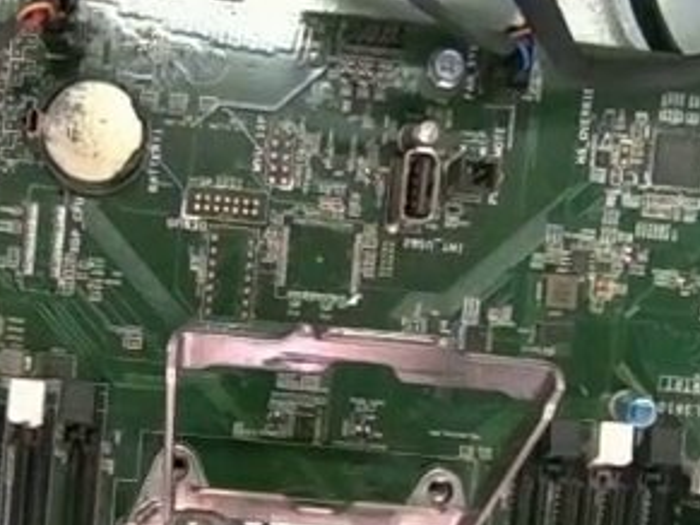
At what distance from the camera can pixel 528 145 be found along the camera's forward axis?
0.21 m

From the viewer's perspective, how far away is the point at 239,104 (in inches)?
7.98

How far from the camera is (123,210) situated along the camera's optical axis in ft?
0.65

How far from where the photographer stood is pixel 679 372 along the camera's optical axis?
213mm

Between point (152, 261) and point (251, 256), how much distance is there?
0.067 feet

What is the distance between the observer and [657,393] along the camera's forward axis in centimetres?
21.2

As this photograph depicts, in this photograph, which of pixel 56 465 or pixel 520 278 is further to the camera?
pixel 520 278

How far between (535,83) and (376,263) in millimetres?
51

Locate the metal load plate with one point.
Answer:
[357, 357]

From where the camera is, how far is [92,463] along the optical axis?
0.19m

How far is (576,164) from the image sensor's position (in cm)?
21.3

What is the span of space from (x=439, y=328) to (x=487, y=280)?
0.01m

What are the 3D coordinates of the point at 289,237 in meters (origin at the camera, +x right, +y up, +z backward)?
(-0.013, 0.005, -0.202)

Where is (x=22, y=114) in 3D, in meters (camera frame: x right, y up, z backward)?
(-0.066, 0.030, -0.192)

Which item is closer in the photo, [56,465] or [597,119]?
[56,465]

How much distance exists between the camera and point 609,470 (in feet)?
0.65

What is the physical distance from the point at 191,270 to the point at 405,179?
47 millimetres
